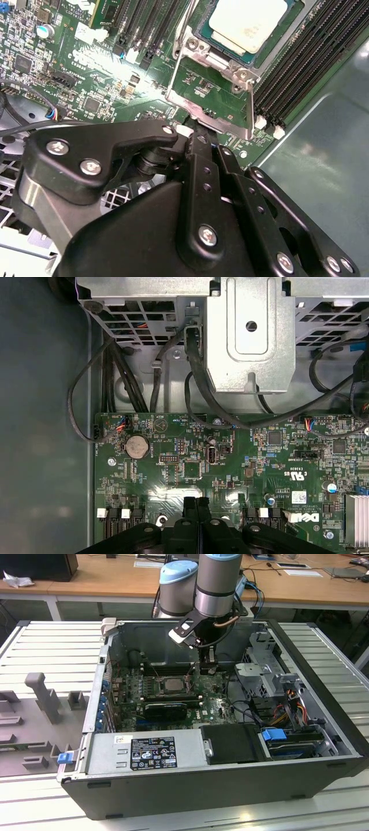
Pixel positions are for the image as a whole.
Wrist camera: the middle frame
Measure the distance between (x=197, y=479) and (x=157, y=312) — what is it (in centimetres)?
13.9

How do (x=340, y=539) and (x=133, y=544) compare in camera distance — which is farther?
(x=340, y=539)

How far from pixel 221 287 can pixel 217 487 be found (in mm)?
156

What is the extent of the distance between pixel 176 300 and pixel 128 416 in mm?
110

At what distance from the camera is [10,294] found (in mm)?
110

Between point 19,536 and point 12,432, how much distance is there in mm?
55

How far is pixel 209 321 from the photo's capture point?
12.4 centimetres

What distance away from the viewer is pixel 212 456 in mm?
193

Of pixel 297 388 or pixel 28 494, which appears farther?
pixel 297 388

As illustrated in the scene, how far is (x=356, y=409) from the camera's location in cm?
20.0

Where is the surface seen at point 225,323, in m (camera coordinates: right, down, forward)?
(0.023, -0.051, 0.124)

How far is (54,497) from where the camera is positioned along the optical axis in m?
0.15

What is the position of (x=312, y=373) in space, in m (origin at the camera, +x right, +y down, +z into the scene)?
(0.109, -0.038, 0.192)

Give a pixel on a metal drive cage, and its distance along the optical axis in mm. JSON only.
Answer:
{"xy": [248, 335], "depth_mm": 123}

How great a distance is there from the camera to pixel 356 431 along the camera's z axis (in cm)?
20.1

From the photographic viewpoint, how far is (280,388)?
0.404ft

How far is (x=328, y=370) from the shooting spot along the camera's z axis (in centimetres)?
21.8
